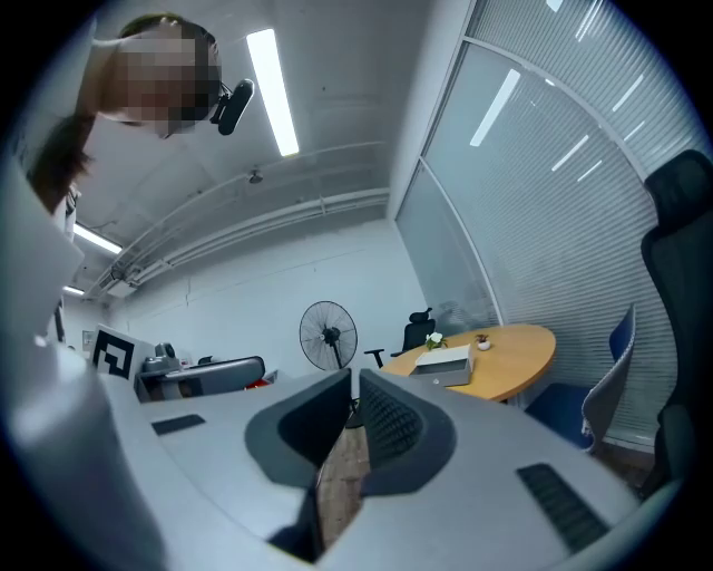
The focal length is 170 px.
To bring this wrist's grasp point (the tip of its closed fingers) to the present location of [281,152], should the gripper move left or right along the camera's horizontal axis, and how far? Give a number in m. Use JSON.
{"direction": "left", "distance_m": 0.797}

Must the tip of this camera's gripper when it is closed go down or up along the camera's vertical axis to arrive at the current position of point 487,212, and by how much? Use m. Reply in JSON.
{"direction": "up", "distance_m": 0.553}

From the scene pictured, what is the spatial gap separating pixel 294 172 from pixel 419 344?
3.013 metres

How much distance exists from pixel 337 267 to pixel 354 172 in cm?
167.4

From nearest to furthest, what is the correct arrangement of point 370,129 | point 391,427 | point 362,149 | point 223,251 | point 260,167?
point 391,427, point 260,167, point 370,129, point 362,149, point 223,251

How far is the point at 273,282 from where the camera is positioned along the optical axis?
93.94 inches

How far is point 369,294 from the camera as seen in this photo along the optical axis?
233.6 centimetres

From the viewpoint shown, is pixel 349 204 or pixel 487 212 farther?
pixel 349 204

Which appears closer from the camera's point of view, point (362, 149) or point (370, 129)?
point (370, 129)

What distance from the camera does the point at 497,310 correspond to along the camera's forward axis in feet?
3.342

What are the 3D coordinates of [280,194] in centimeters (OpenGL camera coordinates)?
(-138.5, 158.0, -253.5)

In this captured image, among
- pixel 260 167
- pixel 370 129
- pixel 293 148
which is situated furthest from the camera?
pixel 370 129

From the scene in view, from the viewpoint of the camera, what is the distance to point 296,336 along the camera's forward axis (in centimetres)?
220.3

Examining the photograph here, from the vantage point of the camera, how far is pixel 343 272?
7.975ft

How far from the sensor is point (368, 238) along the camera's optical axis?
258.1 cm

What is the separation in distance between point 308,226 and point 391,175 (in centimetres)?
152.8

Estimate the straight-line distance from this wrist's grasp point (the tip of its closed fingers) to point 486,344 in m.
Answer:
0.919

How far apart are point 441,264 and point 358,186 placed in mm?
2008

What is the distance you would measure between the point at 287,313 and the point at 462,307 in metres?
2.179

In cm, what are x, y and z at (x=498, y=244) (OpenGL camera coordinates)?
(92.2, 27.5, -92.0)

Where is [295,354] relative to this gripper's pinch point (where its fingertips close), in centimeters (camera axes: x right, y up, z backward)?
(-88.2, -88.5, -203.2)

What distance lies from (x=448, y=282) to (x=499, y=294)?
613 millimetres

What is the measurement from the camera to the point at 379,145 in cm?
200.7

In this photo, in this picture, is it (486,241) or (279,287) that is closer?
(486,241)

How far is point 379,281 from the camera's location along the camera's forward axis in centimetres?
238.3

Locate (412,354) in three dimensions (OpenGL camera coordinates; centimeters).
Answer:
(39.3, -51.1, -118.1)

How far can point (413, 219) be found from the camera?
190.8 centimetres
